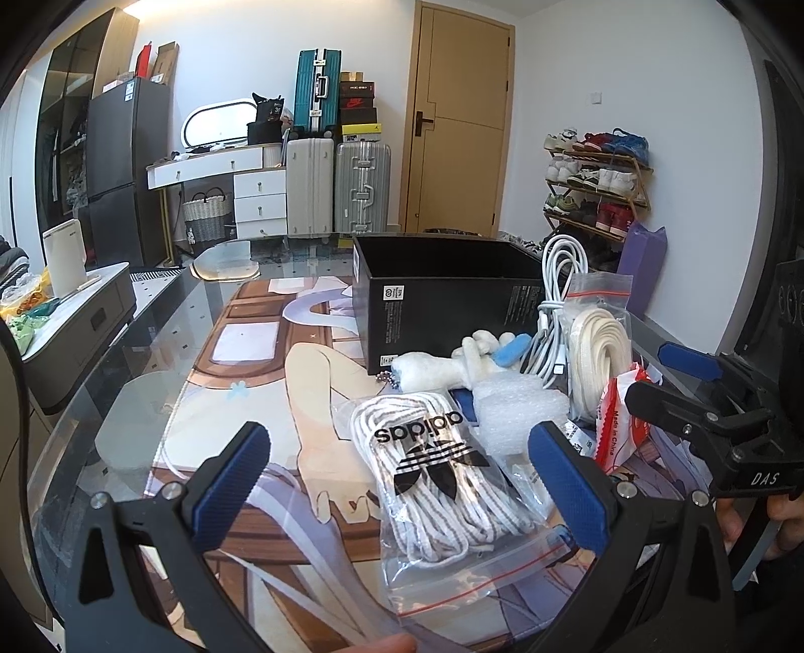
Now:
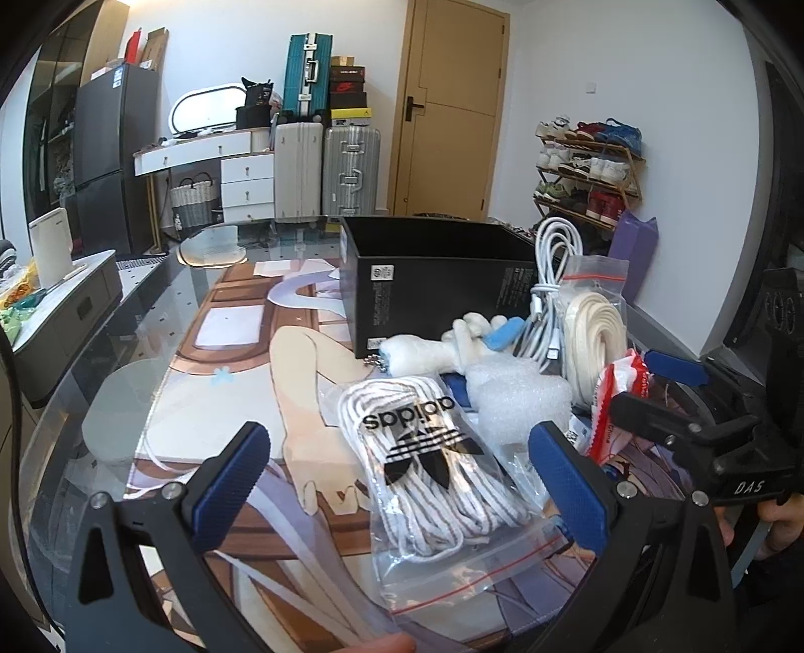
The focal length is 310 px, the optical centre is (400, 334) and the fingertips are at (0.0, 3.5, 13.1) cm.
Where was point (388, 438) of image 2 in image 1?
[398, 451]
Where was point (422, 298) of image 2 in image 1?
[432, 317]
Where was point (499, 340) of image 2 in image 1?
[507, 356]
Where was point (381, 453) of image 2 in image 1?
[392, 465]
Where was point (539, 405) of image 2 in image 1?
[535, 417]
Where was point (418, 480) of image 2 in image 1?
[427, 490]
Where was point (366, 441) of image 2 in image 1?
[377, 454]
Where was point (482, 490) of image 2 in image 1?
[487, 500]
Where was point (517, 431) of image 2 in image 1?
[515, 441]
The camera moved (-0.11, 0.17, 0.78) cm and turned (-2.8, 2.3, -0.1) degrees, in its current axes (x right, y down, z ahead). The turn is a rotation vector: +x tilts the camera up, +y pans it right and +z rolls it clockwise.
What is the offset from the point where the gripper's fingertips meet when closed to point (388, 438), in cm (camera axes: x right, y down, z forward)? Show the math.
Match in image 1: (398, 451)
Lens distortion: small
With the camera's turn undone = (398, 451) rotated by (2.8, -2.3, 0.1) degrees = (385, 434)
Disparity in y = 434 − 438 = -4 px, too small to triangulate
Estimated depth ≈ 13.1 cm
Right of the camera ≈ -0.5 cm
Down from the camera ≈ 4.6 cm
From the fingertips = (right, down, depth) − fingertips = (-0.5, 4.6, 13.1) − (0.0, 3.5, 13.1) = (-0.5, 1.1, 0.0) cm
Between the fingers? maybe
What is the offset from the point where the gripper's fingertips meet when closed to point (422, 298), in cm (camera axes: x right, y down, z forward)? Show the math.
Match in image 1: (432, 317)
Lens distortion: small
With the camera's turn undone = (432, 317) rotated by (2.8, -2.3, 0.1) degrees = (420, 302)
Disparity in y = 302 − 298 = 4 px, too small to triangulate
Estimated depth ≈ 20.1 cm
Right of the camera = (x − centre x) × depth / focal length = (422 − 400) × 20.1 / 310 = 1.4 cm
Down from the camera = (y − centre y) × depth / focal length = (298 − 334) × 20.1 / 310 = -2.3 cm
From the fingertips = (right, down, depth) − fingertips = (1.4, -2.3, 20.1) − (0.0, 3.5, 13.1) = (1.4, -5.8, 7.0) cm
Between the fingers? no
